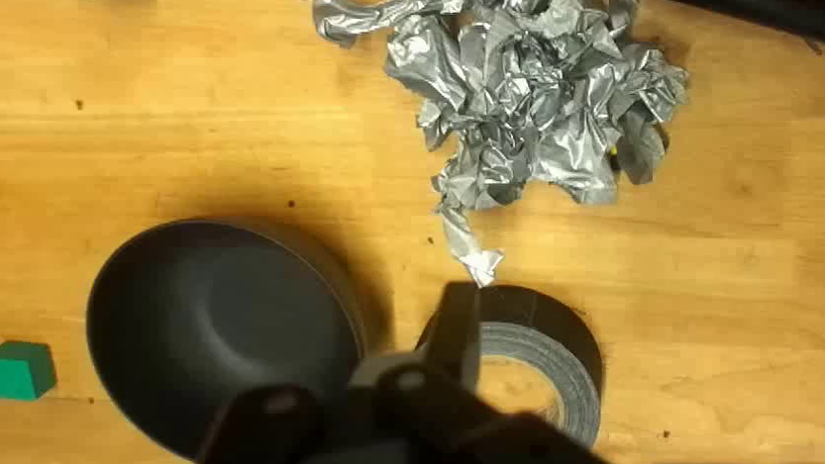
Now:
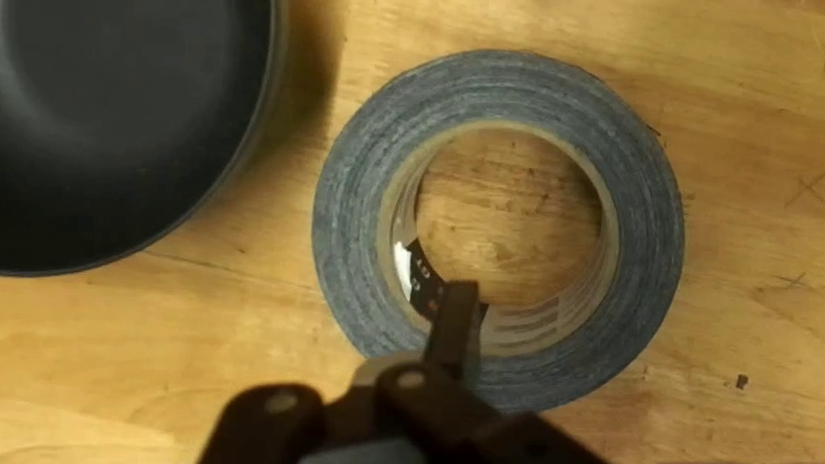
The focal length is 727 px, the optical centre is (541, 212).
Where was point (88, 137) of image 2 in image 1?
[267, 365]
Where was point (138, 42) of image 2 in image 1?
[280, 313]
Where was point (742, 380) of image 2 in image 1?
[666, 433]
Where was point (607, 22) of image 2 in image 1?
[540, 260]
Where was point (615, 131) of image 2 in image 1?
[547, 351]
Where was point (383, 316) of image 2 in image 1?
hidden
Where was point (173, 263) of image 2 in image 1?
hidden
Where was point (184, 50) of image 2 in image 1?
[306, 313]
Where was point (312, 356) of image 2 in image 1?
hidden
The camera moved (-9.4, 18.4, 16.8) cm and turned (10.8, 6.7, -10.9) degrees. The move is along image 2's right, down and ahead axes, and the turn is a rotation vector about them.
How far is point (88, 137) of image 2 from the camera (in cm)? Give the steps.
In image 1: (267, 365)
Lens distortion: small
Corrected for the turn = (267, 365) rotated by (-10.8, -6.7, 10.9) degrees = (105, 457)
Disparity in y = 457 − 137 = 320 px
Pixels from centre = 457 − 212 = 245 px
Depth = (focal length × move down − pixels from centre × move ahead) / disparity = (727 × 18.4 − 245 × 16.8) / 320 = (13376.8 − 4116) / 320 = 9260.8 / 320 = 28.9 cm
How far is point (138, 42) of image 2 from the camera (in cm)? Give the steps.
In image 1: (280, 313)
Lens distortion: small
Corrected for the turn = (280, 313) rotated by (-10.8, -6.7, 10.9) degrees = (137, 401)
Disparity in y = 401 − 42 = 359 px
Pixels from centre = 401 − 212 = 189 px
Depth = (focal length × move down − pixels from centre × move ahead) / disparity = (727 × 18.4 − 189 × 16.8) / 359 = (13376.8 − 3175.2) / 359 = 10201.6 / 359 = 28.4 cm
